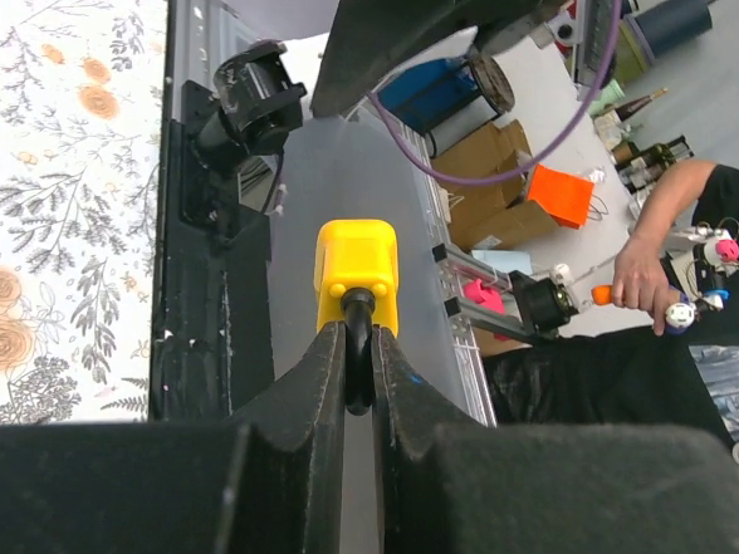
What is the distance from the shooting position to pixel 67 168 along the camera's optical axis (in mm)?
425

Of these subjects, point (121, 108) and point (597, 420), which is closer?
point (121, 108)

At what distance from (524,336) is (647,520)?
102.8 cm

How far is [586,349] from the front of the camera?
99.5cm

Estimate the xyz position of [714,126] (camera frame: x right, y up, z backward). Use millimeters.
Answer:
(1548, 676, -2198)

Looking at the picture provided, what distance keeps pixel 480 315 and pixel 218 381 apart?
54.9 centimetres

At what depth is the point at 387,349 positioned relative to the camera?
11.7 cm

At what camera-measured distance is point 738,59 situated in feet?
7.153

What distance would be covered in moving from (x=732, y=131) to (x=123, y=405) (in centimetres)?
262.3

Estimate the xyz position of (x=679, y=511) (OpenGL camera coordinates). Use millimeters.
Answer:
(19, -15, -31)

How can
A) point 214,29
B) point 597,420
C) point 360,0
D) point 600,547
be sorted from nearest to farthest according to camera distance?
1. point 600,547
2. point 360,0
3. point 214,29
4. point 597,420

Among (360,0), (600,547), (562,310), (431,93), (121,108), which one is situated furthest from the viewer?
(431,93)

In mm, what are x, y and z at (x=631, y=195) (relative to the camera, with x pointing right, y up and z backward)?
(1178, 367, -2210)

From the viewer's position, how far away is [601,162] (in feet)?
7.527

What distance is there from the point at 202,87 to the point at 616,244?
79.27 inches

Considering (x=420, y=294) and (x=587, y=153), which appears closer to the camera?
(x=420, y=294)

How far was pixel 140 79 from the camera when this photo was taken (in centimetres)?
53.0

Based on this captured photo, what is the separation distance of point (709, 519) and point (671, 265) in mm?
947

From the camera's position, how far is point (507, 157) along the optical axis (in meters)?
2.265

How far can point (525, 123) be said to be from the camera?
2.553 meters

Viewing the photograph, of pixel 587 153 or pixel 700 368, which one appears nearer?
pixel 700 368

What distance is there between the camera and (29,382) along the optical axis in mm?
339

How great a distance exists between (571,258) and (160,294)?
209.3 cm
